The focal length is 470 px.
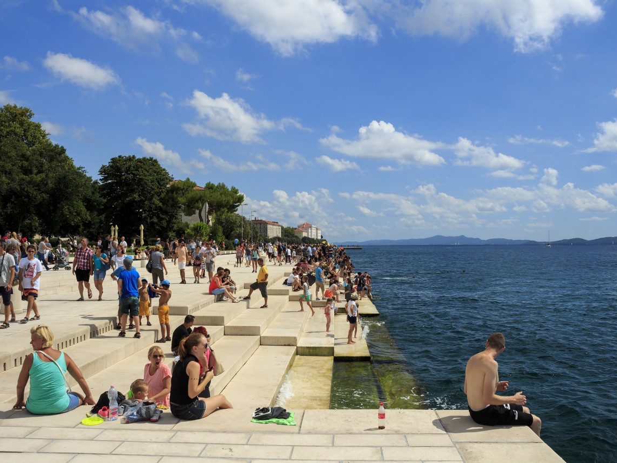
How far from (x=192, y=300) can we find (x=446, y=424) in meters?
8.94

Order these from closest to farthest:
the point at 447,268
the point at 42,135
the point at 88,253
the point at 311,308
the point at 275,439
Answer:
the point at 275,439 < the point at 88,253 < the point at 311,308 < the point at 42,135 < the point at 447,268

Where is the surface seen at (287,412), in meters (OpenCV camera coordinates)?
(-0.25, 2.21, 5.76)

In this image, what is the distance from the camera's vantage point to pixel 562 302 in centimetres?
3031

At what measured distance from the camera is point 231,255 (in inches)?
1950

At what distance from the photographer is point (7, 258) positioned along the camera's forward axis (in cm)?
903

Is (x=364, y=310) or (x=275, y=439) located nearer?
(x=275, y=439)

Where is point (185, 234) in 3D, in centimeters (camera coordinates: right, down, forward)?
(-1462, 33, 5635)

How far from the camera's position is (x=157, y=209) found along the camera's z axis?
53067mm

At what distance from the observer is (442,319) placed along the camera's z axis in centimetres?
2307

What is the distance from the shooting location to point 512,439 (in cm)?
496

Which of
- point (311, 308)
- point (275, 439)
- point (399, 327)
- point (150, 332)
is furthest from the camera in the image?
point (399, 327)

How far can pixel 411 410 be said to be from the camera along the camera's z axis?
604cm

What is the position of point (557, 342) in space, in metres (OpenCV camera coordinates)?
(9.58, 4.27, 17.90)

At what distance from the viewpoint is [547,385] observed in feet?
41.2

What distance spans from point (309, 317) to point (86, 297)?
7.35m

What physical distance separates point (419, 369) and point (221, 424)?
9253mm

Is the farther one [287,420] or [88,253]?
[88,253]

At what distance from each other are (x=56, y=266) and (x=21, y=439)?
59.9 ft

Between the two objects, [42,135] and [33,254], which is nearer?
[33,254]

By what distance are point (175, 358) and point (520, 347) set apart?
1422cm

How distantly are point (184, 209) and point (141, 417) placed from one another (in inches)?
2340

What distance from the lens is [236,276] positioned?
2377 cm
